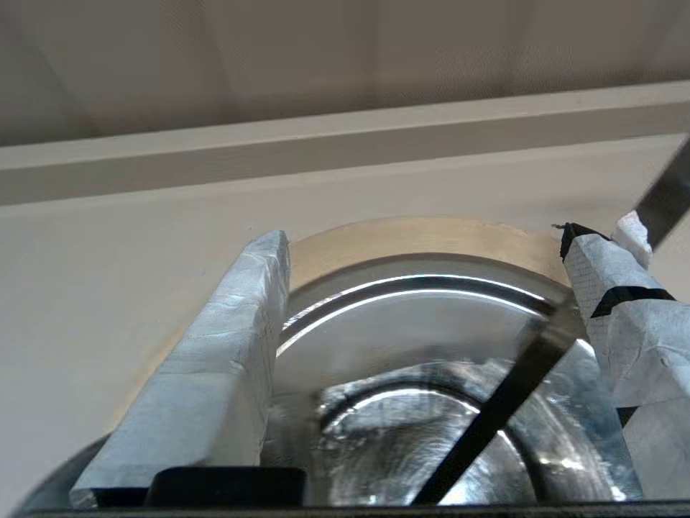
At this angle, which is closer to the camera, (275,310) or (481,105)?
(275,310)

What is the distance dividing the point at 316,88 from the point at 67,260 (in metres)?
0.16

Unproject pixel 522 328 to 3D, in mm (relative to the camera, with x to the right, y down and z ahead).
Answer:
(83, 33, 210)

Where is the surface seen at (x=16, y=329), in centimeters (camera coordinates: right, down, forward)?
(-15.6, 3.4, 23.6)

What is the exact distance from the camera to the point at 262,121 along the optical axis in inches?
10.12

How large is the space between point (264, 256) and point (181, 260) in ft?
0.50

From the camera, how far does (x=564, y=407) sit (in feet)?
0.62

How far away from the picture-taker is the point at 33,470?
20.6cm

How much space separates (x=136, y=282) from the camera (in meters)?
0.24

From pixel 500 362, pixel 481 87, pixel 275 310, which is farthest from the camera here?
pixel 481 87

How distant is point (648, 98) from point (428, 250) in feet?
0.50

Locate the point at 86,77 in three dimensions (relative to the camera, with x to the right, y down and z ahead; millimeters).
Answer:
(-131, -92, 249)

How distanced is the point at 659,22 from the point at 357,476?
0.27 meters

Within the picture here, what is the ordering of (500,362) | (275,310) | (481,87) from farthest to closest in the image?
(481,87)
(500,362)
(275,310)

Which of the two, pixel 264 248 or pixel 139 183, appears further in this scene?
pixel 139 183

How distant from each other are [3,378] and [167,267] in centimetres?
8.4

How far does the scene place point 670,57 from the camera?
0.24 metres

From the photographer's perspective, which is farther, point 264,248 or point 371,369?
point 371,369

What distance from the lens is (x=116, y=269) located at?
0.812 ft

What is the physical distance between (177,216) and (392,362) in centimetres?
13.9

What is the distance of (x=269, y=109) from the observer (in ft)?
0.88

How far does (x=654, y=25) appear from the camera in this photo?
0.745 ft

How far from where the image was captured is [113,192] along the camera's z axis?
267mm
